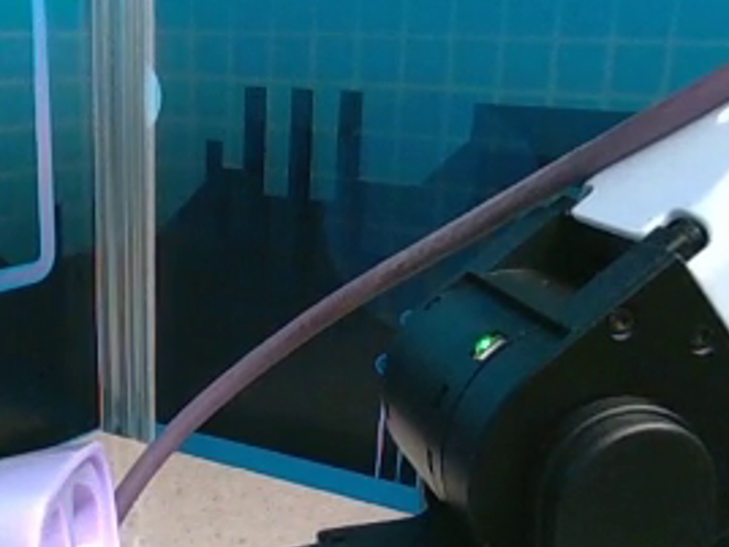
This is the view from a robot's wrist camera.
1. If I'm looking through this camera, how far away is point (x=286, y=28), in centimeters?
Roughly 85.0 centimeters from the viewpoint.
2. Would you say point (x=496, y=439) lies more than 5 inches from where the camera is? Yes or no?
yes
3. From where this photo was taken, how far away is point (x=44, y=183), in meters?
0.864 meters from the camera.
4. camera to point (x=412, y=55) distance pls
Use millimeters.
I'd say 809 millimeters.
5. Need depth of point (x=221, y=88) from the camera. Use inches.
Roughly 34.8 inches.
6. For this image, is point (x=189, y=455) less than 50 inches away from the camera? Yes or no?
yes
